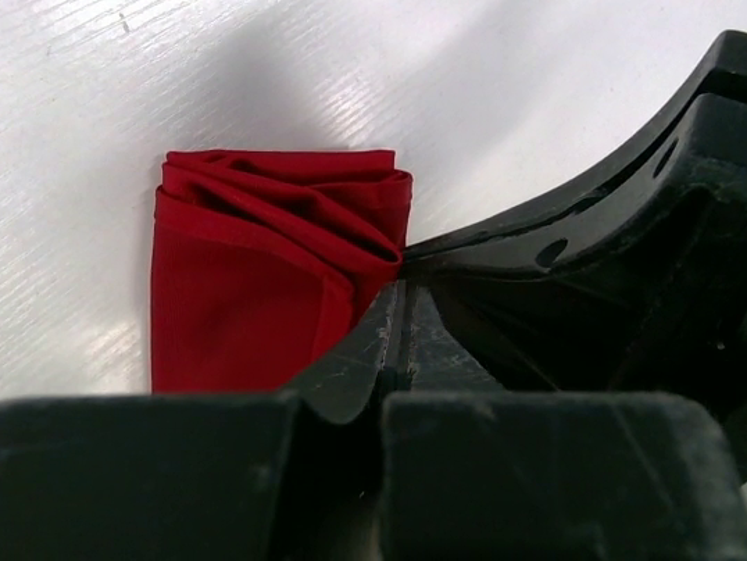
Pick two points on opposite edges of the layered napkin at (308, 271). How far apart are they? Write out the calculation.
Real size ≈ 7.5 cm
Edges: (152, 271), (397, 271)
Apparent size = 397 − 152 = 245 px
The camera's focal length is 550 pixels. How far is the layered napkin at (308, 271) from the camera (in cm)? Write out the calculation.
Distance from the camera = focal length × real size / apparent size = 550 × 7.5 / 245 = 16.8 cm
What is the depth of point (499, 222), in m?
0.146
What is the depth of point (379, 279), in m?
0.174
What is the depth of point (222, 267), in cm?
16.9
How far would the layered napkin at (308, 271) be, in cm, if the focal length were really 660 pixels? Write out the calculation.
Distance from the camera = focal length × real size / apparent size = 660 × 7.5 / 245 = 20.2 cm
